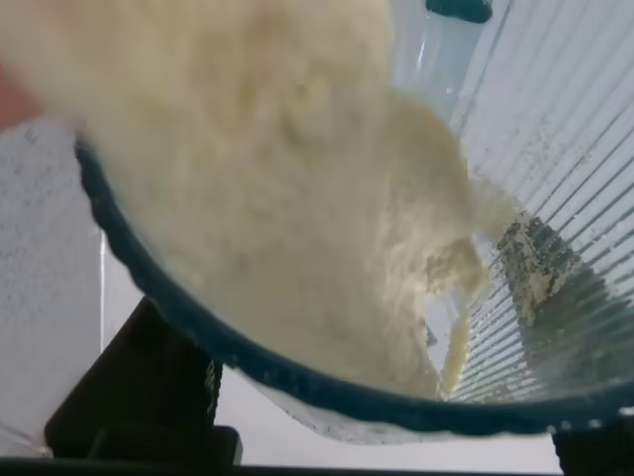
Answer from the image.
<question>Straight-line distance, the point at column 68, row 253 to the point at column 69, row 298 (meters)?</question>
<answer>Somewhere around 0.118 meters.</answer>
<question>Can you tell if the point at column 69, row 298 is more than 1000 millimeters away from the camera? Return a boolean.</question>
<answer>False</answer>
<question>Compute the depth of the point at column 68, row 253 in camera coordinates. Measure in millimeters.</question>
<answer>Approximately 396 millimeters.</answer>
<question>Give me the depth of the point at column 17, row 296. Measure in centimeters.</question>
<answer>Its depth is about 34.9 centimeters.</answer>
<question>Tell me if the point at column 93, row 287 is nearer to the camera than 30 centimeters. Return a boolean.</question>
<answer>False</answer>
